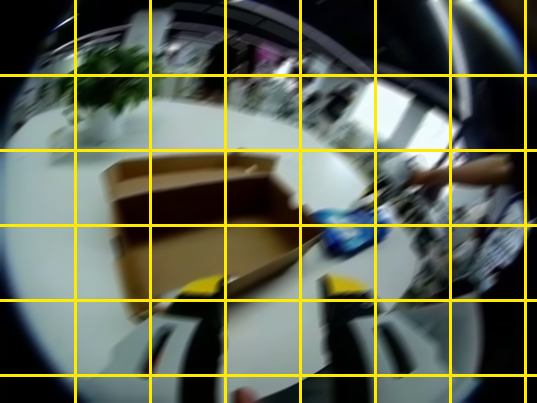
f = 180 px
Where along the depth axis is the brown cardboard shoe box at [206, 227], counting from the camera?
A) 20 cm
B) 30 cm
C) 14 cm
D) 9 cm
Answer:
B) 30 cm
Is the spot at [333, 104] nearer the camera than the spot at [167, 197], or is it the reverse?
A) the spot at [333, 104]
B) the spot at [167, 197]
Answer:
B) the spot at [167, 197]
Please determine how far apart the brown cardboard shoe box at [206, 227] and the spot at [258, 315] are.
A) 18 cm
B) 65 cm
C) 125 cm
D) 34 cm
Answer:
A) 18 cm
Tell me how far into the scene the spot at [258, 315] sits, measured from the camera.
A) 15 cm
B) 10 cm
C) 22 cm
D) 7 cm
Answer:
C) 22 cm
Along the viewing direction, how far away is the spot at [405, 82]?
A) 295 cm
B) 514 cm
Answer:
A) 295 cm
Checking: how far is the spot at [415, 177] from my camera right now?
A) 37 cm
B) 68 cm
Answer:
A) 37 cm
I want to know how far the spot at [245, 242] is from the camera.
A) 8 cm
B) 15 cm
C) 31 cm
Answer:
C) 31 cm
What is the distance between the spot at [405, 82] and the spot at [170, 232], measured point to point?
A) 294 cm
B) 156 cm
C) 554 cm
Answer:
C) 554 cm
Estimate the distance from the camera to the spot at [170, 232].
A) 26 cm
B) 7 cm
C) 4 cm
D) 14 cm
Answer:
A) 26 cm
